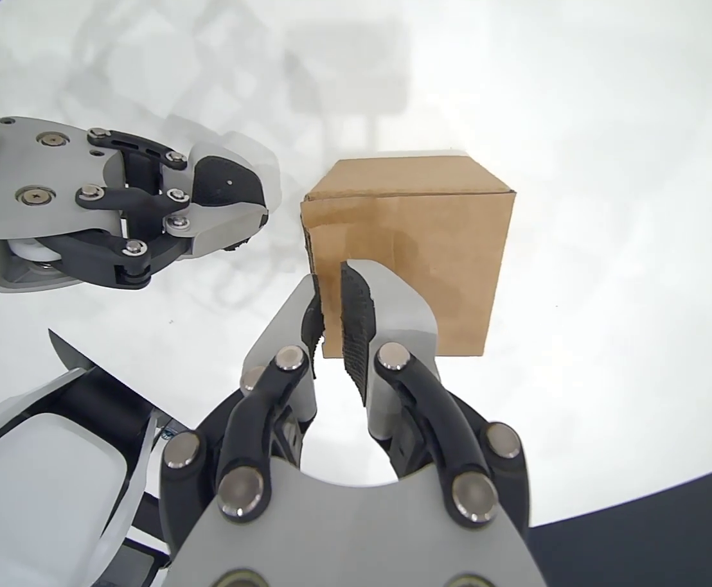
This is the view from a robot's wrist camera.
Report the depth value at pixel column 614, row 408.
Somewhere near 10.5 in.
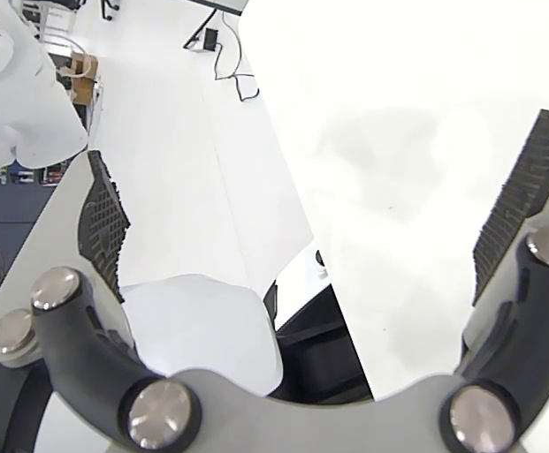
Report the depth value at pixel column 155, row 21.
Somewhere near 126.5 in.
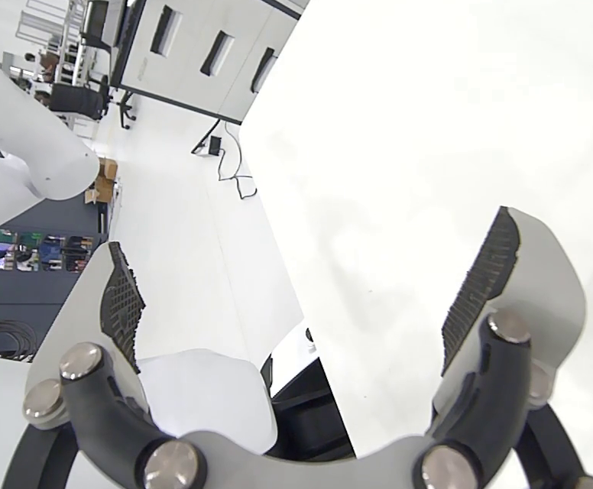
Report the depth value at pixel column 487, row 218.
Somewhere near 13.7 in.
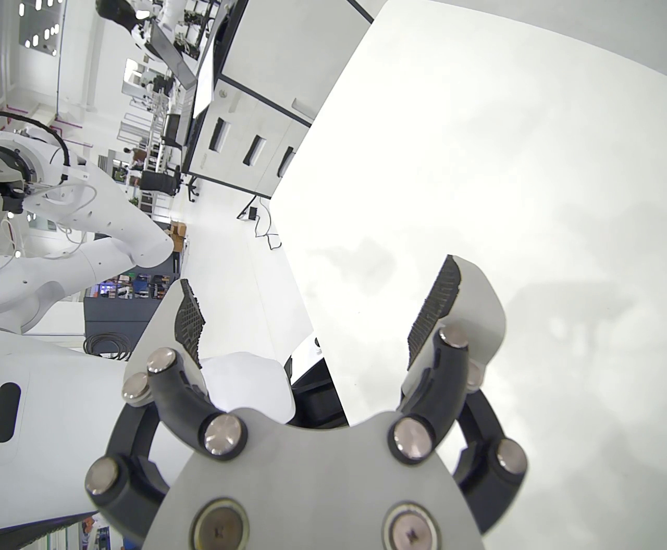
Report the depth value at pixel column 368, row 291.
Somewhere near 17.7 in.
